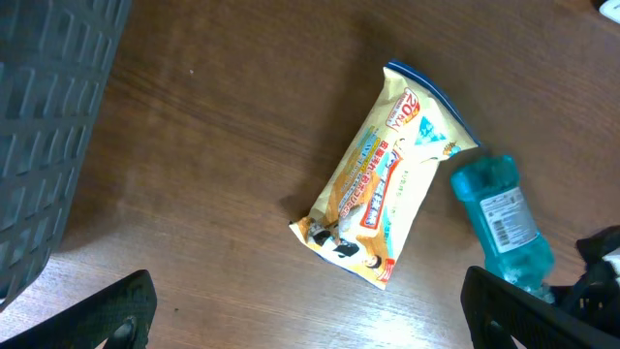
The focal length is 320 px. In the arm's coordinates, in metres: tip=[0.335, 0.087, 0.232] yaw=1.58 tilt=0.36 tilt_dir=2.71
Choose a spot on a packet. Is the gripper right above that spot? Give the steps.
Packet: at (354, 228)
Going straight down, the gripper lands at: (274, 175)
Offset right in the picture: about 0.071 m
Offset up in the picture: about -0.043 m
Picture right, in the arm's axes = (cos(yaw), sin(yaw)) = (cos(1.58), sin(1.58)) = (-0.009, 1.000)
Picture up, in the arm's axes = (-sin(yaw), cos(yaw)) = (-1.000, -0.009)
Move = offset right * picture right + offset up * picture up = 0.071 * (-0.009, 1.000) + (-0.043) * (-1.000, -0.009) = (0.042, 0.071) m
Goal = tip + move = (0.335, 0.087) + (0.042, 0.071) = (0.377, 0.158) m
Length of the move = sqrt(0.042^2 + 0.071^2) = 0.082 m
Lined up (within 0.02 m)? 0.082 >= 0.02, so no
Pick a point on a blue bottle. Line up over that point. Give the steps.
Blue bottle: at (485, 182)
Going straight down, the gripper lands at: (274, 175)
Offset right in the picture: about 0.226 m
Offset up in the picture: about -0.007 m
Picture right, in the arm's axes = (cos(yaw), sin(yaw)) = (cos(1.58), sin(1.58)) = (-0.009, 1.000)
Picture up, in the arm's axes = (-sin(yaw), cos(yaw)) = (-1.000, -0.009)
Move = offset right * picture right + offset up * picture up = 0.226 * (-0.009, 1.000) + (-0.007) * (-1.000, -0.009) = (0.005, 0.226) m
Goal = tip + move = (0.335, 0.087) + (0.005, 0.226) = (0.340, 0.313) m
Length of the move = sqrt(0.005^2 + 0.226^2) = 0.226 m
Lined up before moving (within 0.02 m)? 0.226 >= 0.02, so no
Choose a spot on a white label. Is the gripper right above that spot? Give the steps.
White label: at (505, 206)
Going straight down, the gripper lands at: (274, 175)
Offset right in the picture: about 0.239 m
Offset up in the picture: about -0.030 m
Picture right, in the arm's axes = (cos(yaw), sin(yaw)) = (cos(1.58), sin(1.58)) = (-0.009, 1.000)
Picture up, in the arm's axes = (-sin(yaw), cos(yaw)) = (-1.000, -0.009)
Move = offset right * picture right + offset up * picture up = 0.239 * (-0.009, 1.000) + (-0.030) * (-1.000, -0.009) = (0.028, 0.239) m
Goal = tip + move = (0.335, 0.087) + (0.028, 0.239) = (0.363, 0.326) m
Length of the move = sqrt(0.028^2 + 0.239^2) = 0.241 m
Lined up (within 0.02 m)? 0.241 >= 0.02, so no
